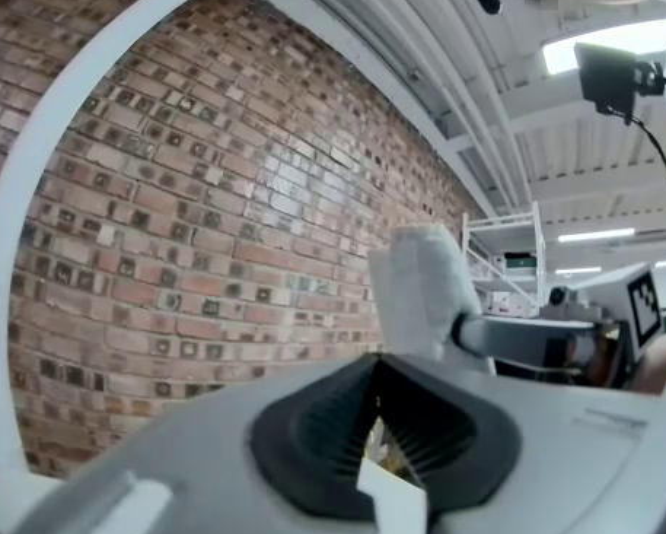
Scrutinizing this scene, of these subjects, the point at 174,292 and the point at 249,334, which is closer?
the point at 174,292

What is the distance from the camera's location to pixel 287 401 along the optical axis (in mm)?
70

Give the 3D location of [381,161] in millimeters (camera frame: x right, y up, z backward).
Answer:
(244, 559, -1054)

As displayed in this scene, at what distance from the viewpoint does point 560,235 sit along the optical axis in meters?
2.470

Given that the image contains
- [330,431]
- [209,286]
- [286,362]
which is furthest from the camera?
[286,362]

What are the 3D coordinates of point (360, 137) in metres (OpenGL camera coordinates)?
(0.123, 0.634, -0.963)

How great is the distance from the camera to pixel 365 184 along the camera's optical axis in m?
0.978

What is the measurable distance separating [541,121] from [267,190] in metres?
1.957

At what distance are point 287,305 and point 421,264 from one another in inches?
25.62

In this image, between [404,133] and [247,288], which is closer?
[247,288]

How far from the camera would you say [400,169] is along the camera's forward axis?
1.157 metres

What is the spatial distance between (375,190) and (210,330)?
35.22 inches

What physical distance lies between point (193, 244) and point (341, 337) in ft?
2.051

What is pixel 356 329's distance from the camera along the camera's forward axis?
925 millimetres

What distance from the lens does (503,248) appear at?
1796 millimetres

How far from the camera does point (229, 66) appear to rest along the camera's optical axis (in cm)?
57.2

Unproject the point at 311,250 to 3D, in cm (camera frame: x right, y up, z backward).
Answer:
(-8.0, 6.1, -80.2)

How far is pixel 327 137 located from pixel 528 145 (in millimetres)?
2418

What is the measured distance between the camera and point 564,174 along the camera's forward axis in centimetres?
171.1

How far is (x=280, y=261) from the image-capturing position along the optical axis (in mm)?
732

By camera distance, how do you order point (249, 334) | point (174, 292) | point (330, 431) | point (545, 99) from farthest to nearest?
point (545, 99) > point (249, 334) > point (174, 292) > point (330, 431)

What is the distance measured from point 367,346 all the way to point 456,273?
2.961ft

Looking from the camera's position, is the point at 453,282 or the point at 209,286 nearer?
the point at 453,282
